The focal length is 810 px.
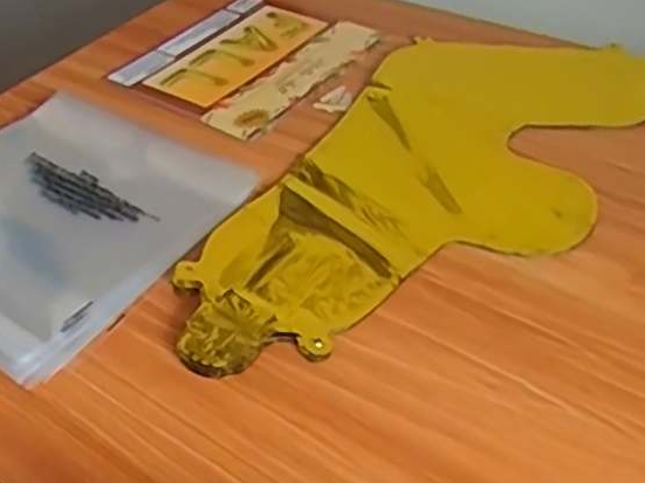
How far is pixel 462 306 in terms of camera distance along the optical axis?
0.465 meters

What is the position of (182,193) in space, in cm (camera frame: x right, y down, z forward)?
(-9.4, -3.2, 53.3)

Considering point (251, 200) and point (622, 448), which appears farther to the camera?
point (251, 200)

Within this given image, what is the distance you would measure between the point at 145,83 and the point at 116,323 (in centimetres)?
27.4

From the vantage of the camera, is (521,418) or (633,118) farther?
(633,118)

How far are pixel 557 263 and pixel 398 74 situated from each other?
0.233 m

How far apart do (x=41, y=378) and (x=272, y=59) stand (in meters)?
0.358

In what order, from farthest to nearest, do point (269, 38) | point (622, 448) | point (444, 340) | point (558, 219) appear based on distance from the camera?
point (269, 38)
point (558, 219)
point (444, 340)
point (622, 448)

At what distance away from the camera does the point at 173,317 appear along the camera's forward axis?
0.460 m

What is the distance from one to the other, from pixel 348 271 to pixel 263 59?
269mm

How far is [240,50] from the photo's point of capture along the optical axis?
0.693 m

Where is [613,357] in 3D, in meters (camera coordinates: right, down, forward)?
(0.153, 0.061, 0.437)

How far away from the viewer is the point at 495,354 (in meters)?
0.439

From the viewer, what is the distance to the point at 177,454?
40.0 cm

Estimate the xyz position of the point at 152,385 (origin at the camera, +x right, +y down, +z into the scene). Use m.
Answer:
(-0.091, 0.077, 0.427)

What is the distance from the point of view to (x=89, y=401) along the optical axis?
1.379 feet

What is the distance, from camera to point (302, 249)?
498 millimetres

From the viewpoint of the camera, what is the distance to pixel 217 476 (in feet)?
1.288

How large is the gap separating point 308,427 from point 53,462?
130 millimetres

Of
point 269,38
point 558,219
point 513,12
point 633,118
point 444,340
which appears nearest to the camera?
point 444,340

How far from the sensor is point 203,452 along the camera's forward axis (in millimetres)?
402

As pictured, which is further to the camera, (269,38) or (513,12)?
(513,12)

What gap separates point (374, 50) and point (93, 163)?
10.17 inches
